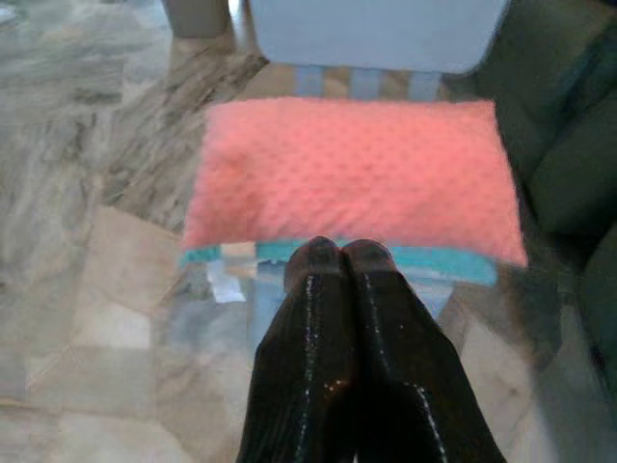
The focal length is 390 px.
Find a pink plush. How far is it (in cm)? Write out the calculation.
Location: (406, 174)
Opposite edges: (199, 168), (512, 183)
Size in the image = √((512 - 199)² + (183 - 168)²) = 313 px
Actual size ≈ 40.8 cm
Depth = focal length × actual size / size in the image = 390 × 40.8 / 313 = 50.8 cm
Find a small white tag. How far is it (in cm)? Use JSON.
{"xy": [226, 286], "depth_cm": 57.4}
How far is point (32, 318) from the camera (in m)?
0.856
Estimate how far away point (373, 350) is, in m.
0.063
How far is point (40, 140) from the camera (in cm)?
123.1
